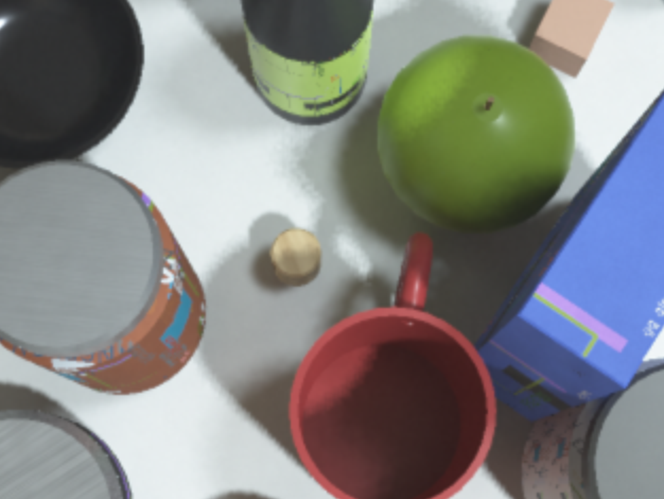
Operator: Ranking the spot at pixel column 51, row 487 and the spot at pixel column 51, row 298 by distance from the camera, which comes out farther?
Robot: Farther: the spot at pixel column 51, row 487
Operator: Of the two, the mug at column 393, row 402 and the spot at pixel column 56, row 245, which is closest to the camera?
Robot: The spot at pixel column 56, row 245, I think.
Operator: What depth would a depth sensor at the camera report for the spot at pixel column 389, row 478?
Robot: It's roughly 20.6 inches from the lens.
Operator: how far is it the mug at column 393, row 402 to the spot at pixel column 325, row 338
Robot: Looks like 3.7 inches.
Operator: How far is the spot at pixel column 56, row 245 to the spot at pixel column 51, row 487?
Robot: Estimated: 5.1 inches.
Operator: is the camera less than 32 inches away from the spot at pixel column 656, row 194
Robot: Yes
